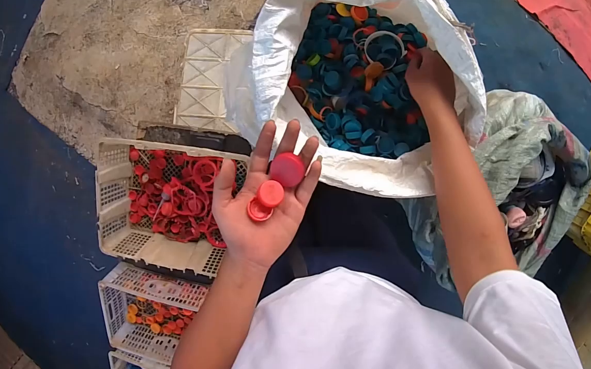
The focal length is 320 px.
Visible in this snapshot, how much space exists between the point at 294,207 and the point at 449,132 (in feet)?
0.81

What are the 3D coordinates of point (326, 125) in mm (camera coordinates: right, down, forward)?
(61, -115, 614)

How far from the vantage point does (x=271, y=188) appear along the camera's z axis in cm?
36.4

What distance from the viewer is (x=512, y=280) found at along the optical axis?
10.83 inches

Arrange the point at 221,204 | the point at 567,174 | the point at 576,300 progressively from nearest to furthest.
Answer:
the point at 221,204
the point at 567,174
the point at 576,300

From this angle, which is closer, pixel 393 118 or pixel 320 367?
pixel 320 367

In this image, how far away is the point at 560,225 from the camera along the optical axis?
0.66 m

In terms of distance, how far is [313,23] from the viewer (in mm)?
615

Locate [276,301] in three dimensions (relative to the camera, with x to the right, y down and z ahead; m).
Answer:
(-0.025, 0.144, 0.376)

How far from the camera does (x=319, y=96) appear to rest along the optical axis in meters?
0.62

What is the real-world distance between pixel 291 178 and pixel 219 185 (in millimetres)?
83

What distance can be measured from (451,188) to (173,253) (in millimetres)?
790

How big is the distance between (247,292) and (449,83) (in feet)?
1.45

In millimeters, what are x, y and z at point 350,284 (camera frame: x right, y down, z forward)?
(71, 132, 400)

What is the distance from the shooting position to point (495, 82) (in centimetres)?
130.8

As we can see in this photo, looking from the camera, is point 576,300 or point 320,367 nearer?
point 320,367

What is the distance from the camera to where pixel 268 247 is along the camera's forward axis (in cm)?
37.5

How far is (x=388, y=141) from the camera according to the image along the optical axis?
1.890 ft

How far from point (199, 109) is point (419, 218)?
0.77 metres

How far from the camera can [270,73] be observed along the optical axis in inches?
15.10

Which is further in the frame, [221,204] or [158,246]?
[158,246]

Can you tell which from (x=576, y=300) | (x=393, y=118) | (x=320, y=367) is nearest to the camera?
(x=320, y=367)

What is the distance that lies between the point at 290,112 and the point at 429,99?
10.04 inches
